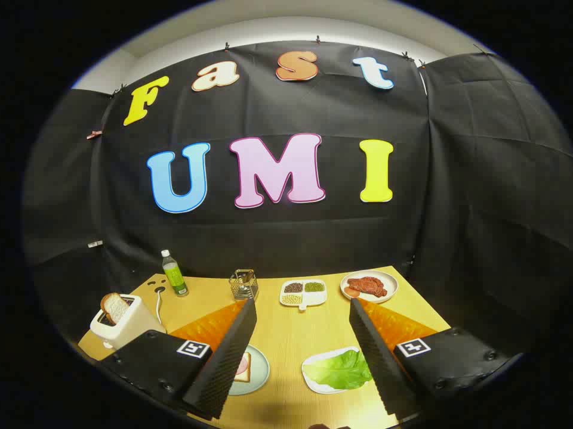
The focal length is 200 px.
Prompt: 50cm — is the spot at pixel <354, 241> closer than that to the camera? Write 1 for yes and 0 for no.
Response: 0

Prompt: Between the spot at pixel <306, 141> and the spot at pixel <362, 130>, how far is it in centimetres? Tell me briefly.
Response: Best guess: 25.9cm.

Prompt: Which of the spot at pixel <250, 350> and the spot at pixel <322, 291> is the camera farther from? Answer in a sentence.
Response: The more distant is the spot at pixel <322, 291>.

Prompt: Would you say the spot at pixel <196, 107> sits under 50cm away from the camera? Write 1 for yes and 0 for no.
Response: 0

Prompt: What's the depth of the spot at pixel <362, 130> in this frame in centimetres? Answer in a sentence.
Response: That's 74.0cm.

Prompt: Find the distance between the spot at pixel <354, 241> and the spot at pixel <196, 107>. Answer in centimetres. Tell me briefly.
Response: Best guess: 104.2cm.

Prompt: Give me the range from the camera to the spot at pixel <273, 155>. Answer in centimetres. Answer in a sentence.
Response: It's about 75.9cm away.

